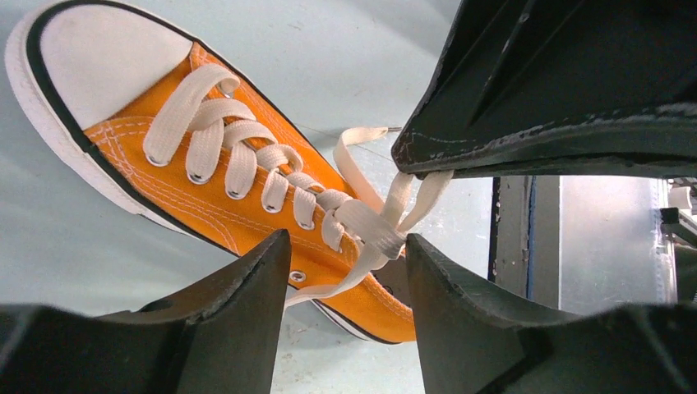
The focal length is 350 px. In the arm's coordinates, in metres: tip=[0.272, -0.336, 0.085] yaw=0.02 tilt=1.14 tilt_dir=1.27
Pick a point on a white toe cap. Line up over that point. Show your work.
White toe cap: at (109, 51)
Spot straight below the gripper: (345, 239)
Gap right in the image ~ -0.090 m
Gap up in the image ~ 0.073 m
Image right, in the arm's axes = (cos(yaw), sin(yaw)) = (cos(0.02), sin(0.02)) = (1.000, 0.020)
Image up, in the arm's axes = (-sin(yaw), cos(yaw)) = (-0.020, 1.000)
Move = gap right * image right + gap up * image up = -0.090 * (1.000, 0.020) + 0.073 * (-0.020, 1.000) = (-0.091, 0.071) m
New position = tip + move = (0.272, -0.336) + (-0.091, 0.071) = (0.181, -0.265) m
Distance to move = sqrt((-0.091)**2 + 0.071**2) = 0.115 m
Lined up before moving (within 0.02 m)? 0.115 >= 0.02, so no
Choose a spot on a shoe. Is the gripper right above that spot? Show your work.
Shoe: at (146, 112)
Spot straight below the gripper: (345, 239)
Gap right in the image ~ -0.075 m
Gap up in the image ~ 0.050 m
Image right, in the arm's axes = (cos(yaw), sin(yaw)) = (cos(0.02), sin(0.02)) = (1.000, 0.020)
Image up, in the arm's axes = (-sin(yaw), cos(yaw)) = (-0.020, 1.000)
Move = gap right * image right + gap up * image up = -0.075 * (1.000, 0.020) + 0.050 * (-0.020, 1.000) = (-0.076, 0.049) m
New position = tip + move = (0.272, -0.336) + (-0.076, 0.049) = (0.196, -0.287) m
Distance to move = sqrt((-0.076)**2 + 0.049**2) = 0.090 m
Lined up (within 0.02 m)? 0.090 >= 0.02, so no
